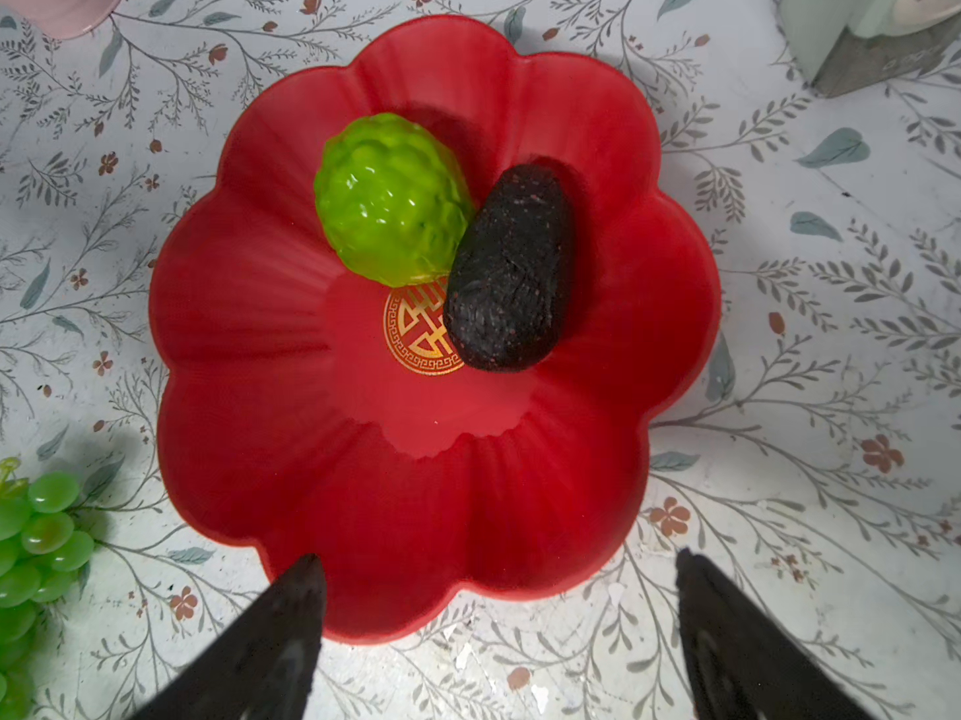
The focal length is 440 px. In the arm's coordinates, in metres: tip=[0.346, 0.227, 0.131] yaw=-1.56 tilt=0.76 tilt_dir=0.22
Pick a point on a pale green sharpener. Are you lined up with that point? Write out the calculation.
Pale green sharpener: pixel (880, 2)
Spot straight below the gripper: (540, 524)
Gap right in the picture ≈ 0.139 m
Gap up in the picture ≈ 0.180 m
Picture right, in the arm's axes = (cos(yaw), sin(yaw)) = (cos(-1.56), sin(-1.56)) = (0.011, -1.000)
Picture up, in the arm's axes = (-sin(yaw), cos(yaw)) = (1.000, 0.011)
Move = gap right * picture right + gap up * picture up = 0.139 * (0.011, -1.000) + 0.180 * (1.000, 0.011) = (0.182, -0.137) m
Target = tip + move = (0.346, 0.227) + (0.182, -0.137) = (0.528, 0.090) m
Distance to move = sqrt(0.182^2 + (-0.137)^2) = 0.228 m
Lined up (within 0.02 m)? 0.228 >= 0.02, so no
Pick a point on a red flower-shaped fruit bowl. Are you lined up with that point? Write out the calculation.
Red flower-shaped fruit bowl: pixel (445, 475)
Spot straight below the gripper: (540, 524)
Gap right in the picture ≈ -0.048 m
Gap up in the picture ≈ 0.017 m
Picture right, in the arm's axes = (cos(yaw), sin(yaw)) = (cos(-1.56), sin(-1.56)) = (0.011, -1.000)
Picture up, in the arm's axes = (-sin(yaw), cos(yaw)) = (1.000, 0.011)
Move = gap right * picture right + gap up * picture up = -0.048 * (0.011, -1.000) + 0.017 * (1.000, 0.011) = (0.016, 0.048) m
Target = tip + move = (0.346, 0.227) + (0.016, 0.048) = (0.362, 0.275) m
Distance to move = sqrt(0.016^2 + 0.048^2) = 0.051 m
Lined up (within 0.02 m)? 0.051 >= 0.02, so no
